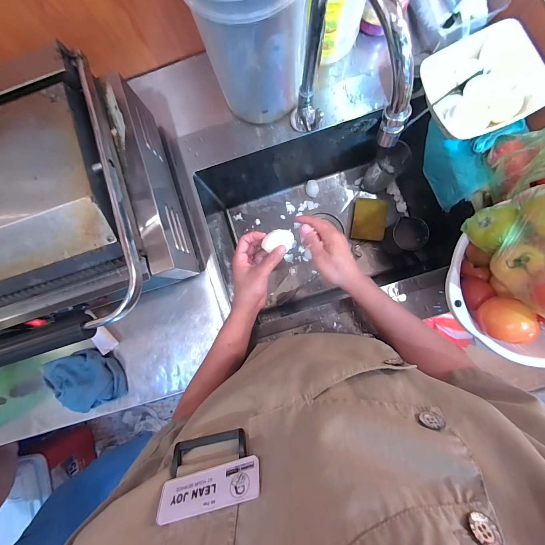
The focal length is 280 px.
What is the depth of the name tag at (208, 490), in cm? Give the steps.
Edges: (159, 504), (259, 475)
Actual size ≈ 7.3 cm
Size in pixels = √((259 − 159)² + (504 − 475)²) = 104 px
Depth = focal length × actual size / size in pixels = 280 × 7.3 / 104 = 19.7 cm
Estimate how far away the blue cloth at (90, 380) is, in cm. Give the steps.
Edges: (53, 393), (121, 364)
Actual size ≈ 13.1 cm
Size in pixels = √((121 − 53)² + (393 − 364)²) = 74 px
Depth = focal length × actual size / size in pixels = 280 × 13.1 / 74 = 49.6 cm
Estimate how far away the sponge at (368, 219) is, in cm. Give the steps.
Edges: (368, 198), (368, 241)
Actual size ≈ 10.5 cm
Size in pixels = 241 − 198 = 43 px
Depth = focal length × actual size / size in pixels = 280 × 10.5 / 43 = 68.4 cm
